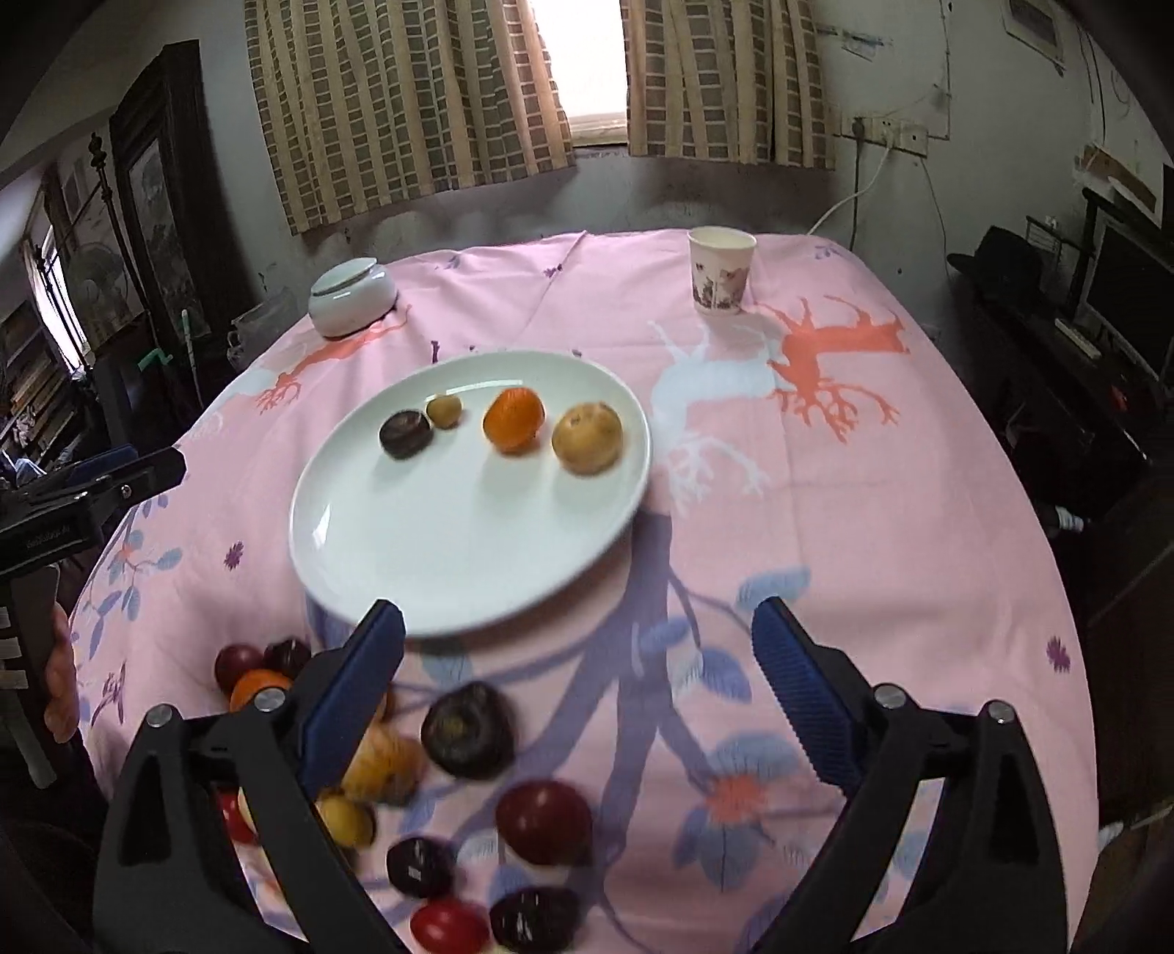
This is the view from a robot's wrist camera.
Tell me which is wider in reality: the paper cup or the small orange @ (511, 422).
the paper cup

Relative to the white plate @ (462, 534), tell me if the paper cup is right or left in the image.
right

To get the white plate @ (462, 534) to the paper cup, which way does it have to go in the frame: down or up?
up

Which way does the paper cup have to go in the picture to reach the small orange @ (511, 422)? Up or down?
down

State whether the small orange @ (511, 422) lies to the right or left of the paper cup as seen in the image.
left

